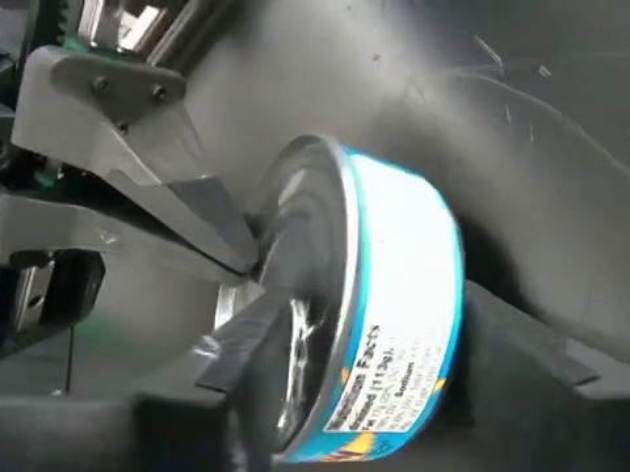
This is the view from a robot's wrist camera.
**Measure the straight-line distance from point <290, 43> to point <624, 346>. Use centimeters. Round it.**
21 centimeters

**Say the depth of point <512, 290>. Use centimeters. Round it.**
The depth is 11 centimeters.

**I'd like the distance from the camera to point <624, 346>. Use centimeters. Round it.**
Point <624, 346> sits about 9 centimeters away.

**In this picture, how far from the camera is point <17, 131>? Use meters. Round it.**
I'd estimate 0.12 meters.

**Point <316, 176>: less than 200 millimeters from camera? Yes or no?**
yes

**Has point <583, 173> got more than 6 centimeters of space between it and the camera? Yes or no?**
yes

